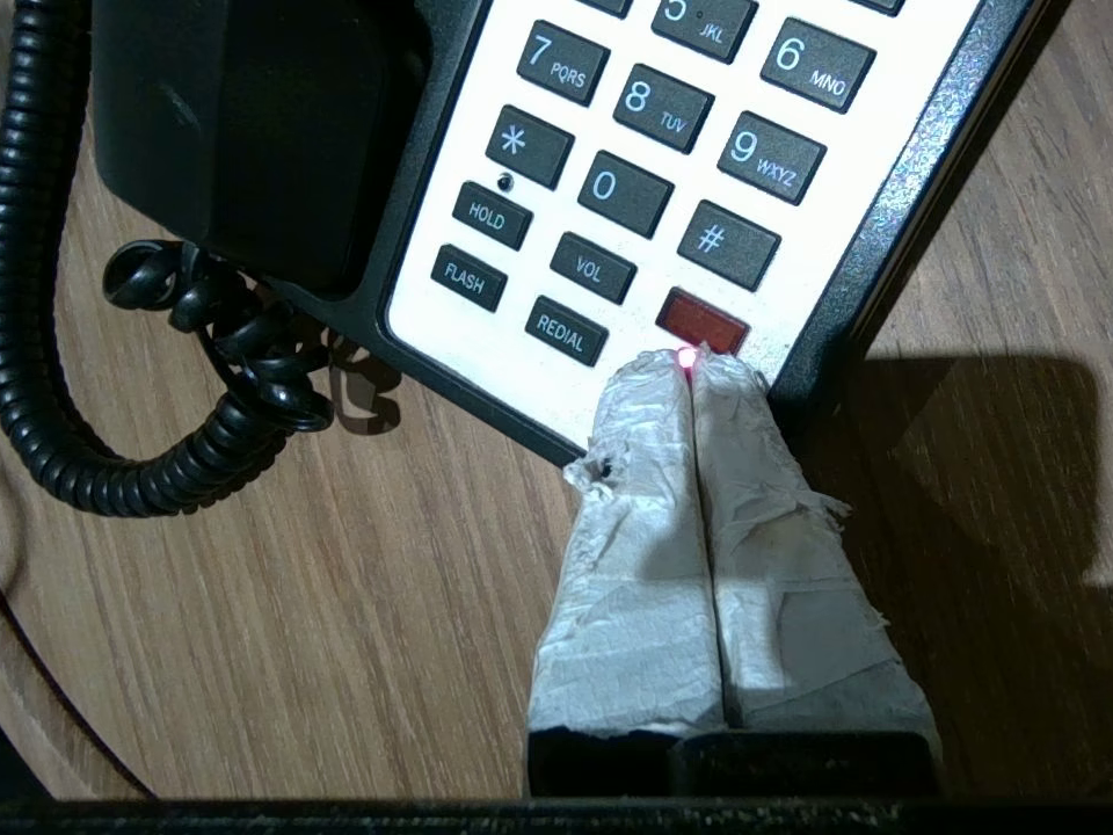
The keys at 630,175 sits 12.7 cm from the camera.
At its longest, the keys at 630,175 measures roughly 1.5 cm.
